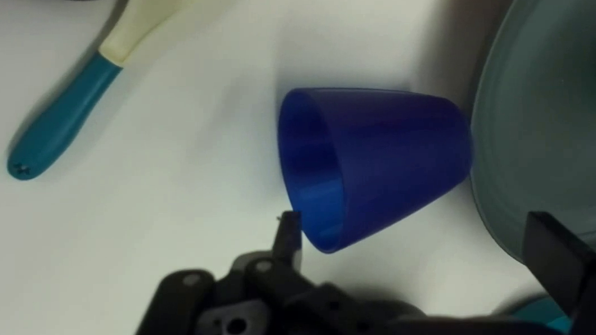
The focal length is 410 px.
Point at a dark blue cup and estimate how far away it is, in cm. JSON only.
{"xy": [375, 144], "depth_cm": 17.5}
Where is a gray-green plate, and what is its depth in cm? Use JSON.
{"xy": [575, 162], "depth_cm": 28.7}
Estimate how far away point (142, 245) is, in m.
0.229
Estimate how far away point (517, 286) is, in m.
0.339
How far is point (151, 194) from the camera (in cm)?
21.8
